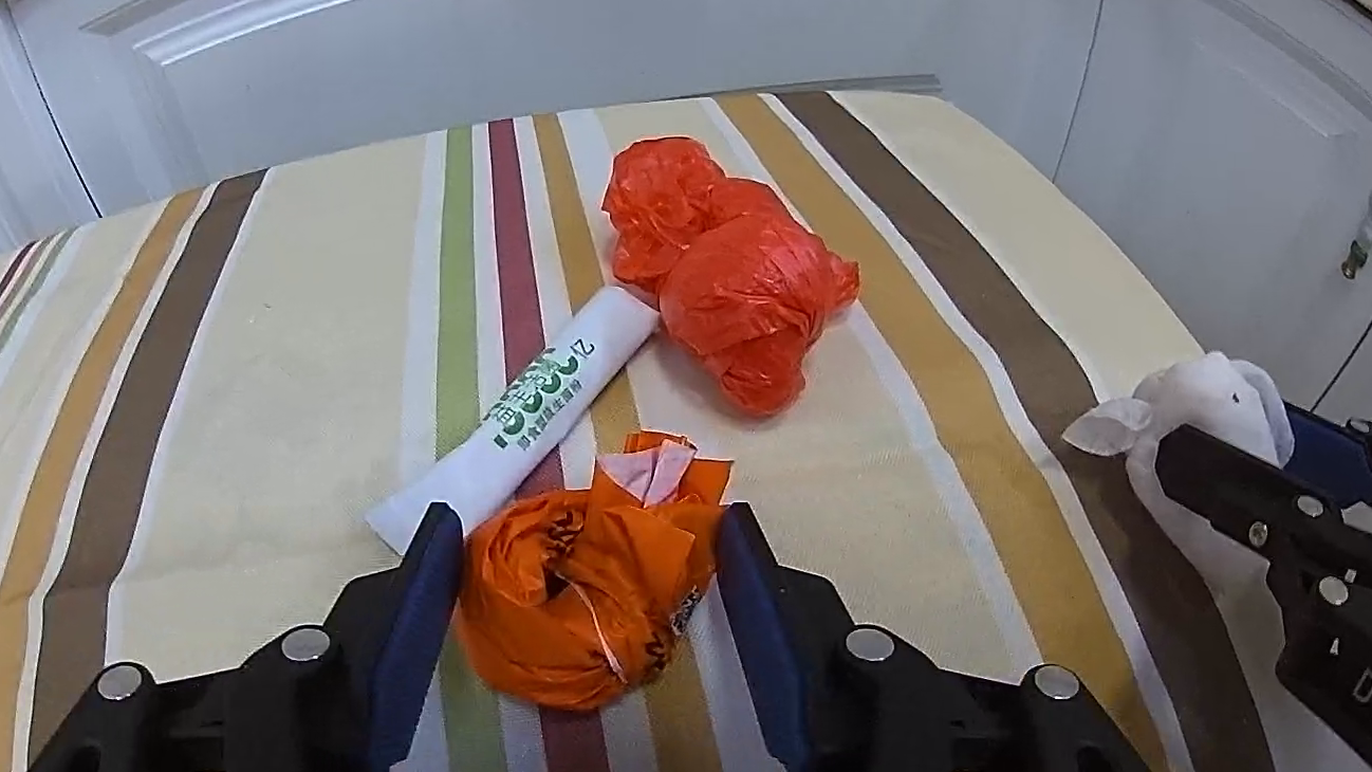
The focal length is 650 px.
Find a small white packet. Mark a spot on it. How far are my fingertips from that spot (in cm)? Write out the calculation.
Where the fingertips would meet: at (591, 530), depth ≈ 13.1 cm
Small white packet: at (598, 342), depth ≈ 16.9 cm
Forward = object depth - fingertip depth = 16.9 - 13.1 = 3.8 cm
Right of the fingertips ≈ 0.2 cm
Down from the fingertips ≈ -3.9 cm
Total distance = √(forward² + right² + down²) = √(3.8² + 0.2² + (-3.9)²) = 5.4 cm
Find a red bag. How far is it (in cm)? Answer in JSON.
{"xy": [745, 285], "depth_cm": 14.0}
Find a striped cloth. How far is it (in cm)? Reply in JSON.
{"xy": [128, 437], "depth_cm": 17.4}
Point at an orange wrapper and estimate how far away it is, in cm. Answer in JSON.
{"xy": [580, 590], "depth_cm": 10.7}
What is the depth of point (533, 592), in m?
0.10
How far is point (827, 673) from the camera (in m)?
0.07
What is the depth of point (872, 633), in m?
0.08
